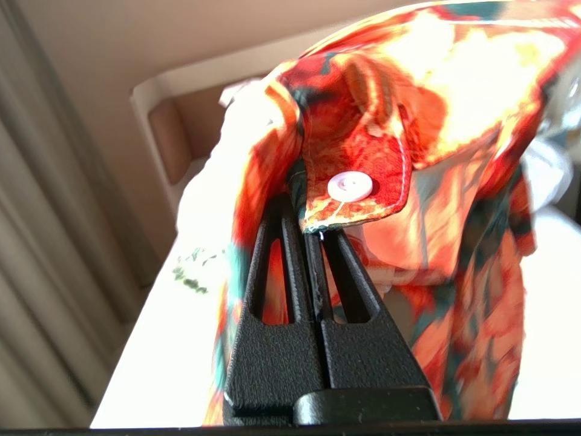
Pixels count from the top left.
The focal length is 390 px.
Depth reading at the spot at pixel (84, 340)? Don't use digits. one hundred forty-five centimetres
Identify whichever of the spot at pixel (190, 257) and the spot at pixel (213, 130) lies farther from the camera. the spot at pixel (213, 130)
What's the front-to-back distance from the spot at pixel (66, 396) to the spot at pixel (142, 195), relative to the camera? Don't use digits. sixty-six centimetres
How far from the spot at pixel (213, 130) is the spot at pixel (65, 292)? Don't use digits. ninety centimetres
